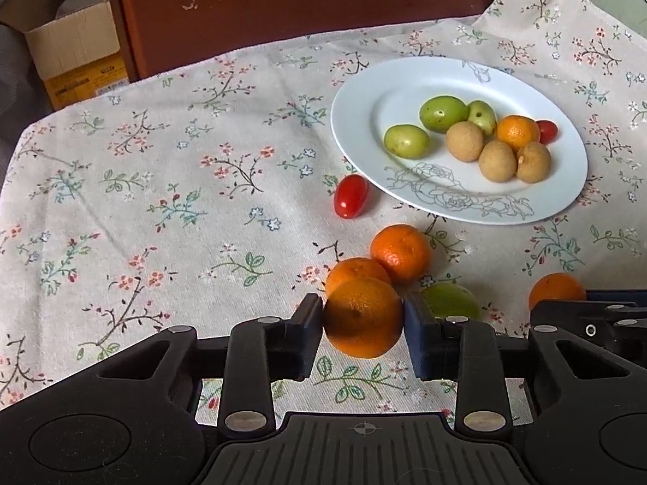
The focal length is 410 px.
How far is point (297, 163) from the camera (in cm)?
28.0
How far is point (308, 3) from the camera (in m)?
0.368
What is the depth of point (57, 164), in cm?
26.5
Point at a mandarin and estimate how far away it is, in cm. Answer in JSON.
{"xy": [363, 317], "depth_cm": 14.1}
